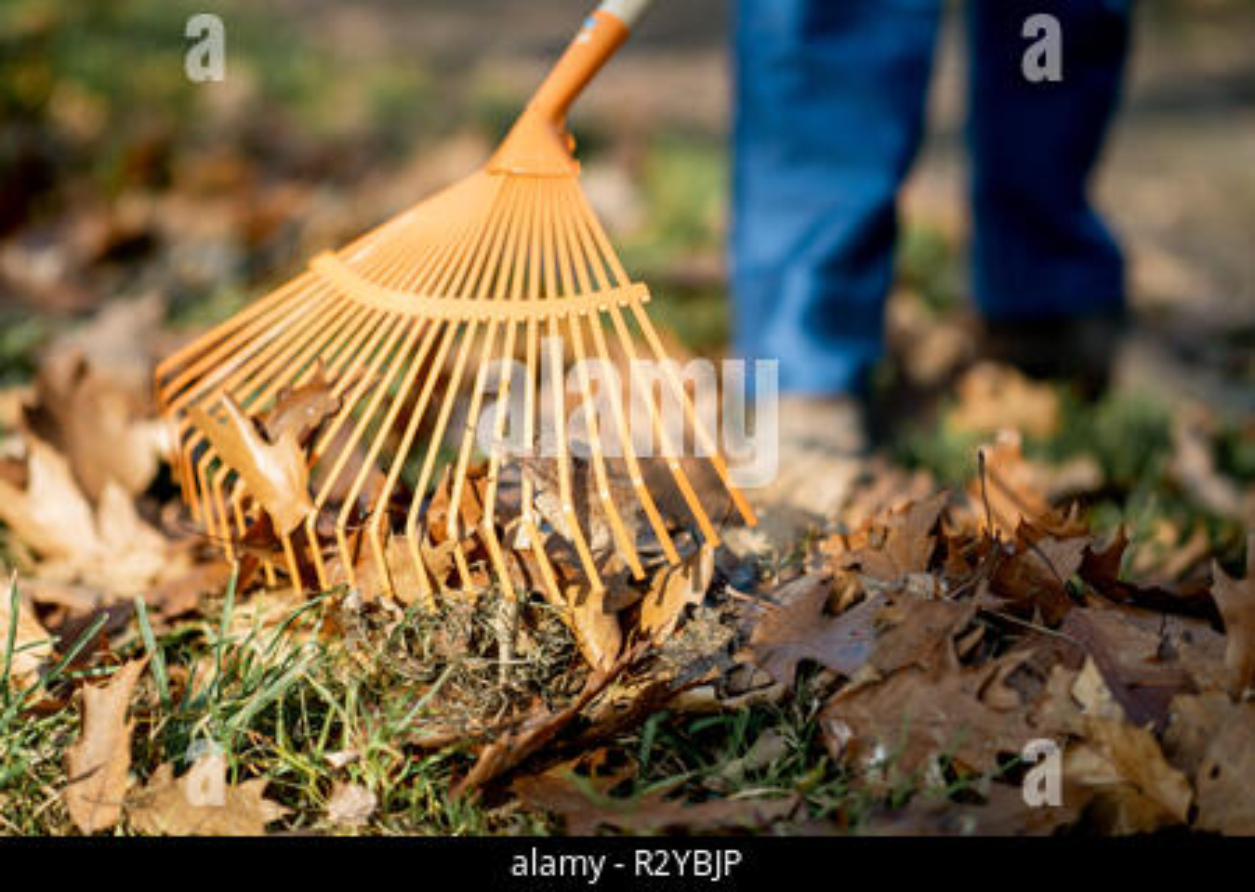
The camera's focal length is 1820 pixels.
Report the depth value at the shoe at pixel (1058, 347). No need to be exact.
2.1 metres
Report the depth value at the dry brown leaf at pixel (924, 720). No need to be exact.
1.1 metres
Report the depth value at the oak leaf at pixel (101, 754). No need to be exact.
1.1 metres
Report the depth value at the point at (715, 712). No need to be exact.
1.2 metres
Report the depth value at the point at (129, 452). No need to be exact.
1.5 metres
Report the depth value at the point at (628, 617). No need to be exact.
1.3 metres
